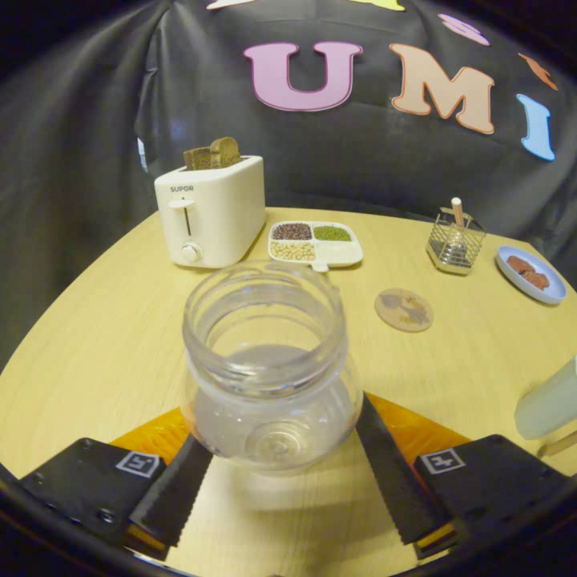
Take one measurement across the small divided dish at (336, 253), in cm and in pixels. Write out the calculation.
Real span: about 15.0 cm
Opposite edges: (268, 246), (360, 246)
Span in pixels = 360 - 268 = 92 px
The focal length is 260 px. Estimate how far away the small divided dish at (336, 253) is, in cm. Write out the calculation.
Distance = focal length * real span / span in pixels = 260 * 15.0 / 92 = 42.4 cm
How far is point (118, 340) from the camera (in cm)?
26.0
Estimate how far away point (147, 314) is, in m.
0.297
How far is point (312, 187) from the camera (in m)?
0.651
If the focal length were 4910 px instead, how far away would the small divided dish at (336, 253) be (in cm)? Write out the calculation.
Distance = focal length * real span / span in pixels = 4910 * 15.0 / 92 = 800.5 cm
